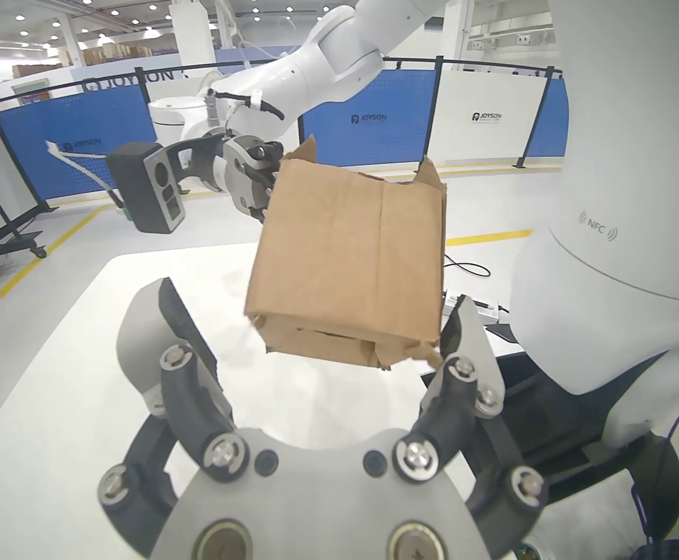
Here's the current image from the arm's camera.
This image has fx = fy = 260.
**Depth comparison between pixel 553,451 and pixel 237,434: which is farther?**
pixel 553,451

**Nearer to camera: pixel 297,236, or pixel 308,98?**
pixel 297,236

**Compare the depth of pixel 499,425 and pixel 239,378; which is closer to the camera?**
pixel 499,425

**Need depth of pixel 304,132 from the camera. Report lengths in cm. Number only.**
272.3

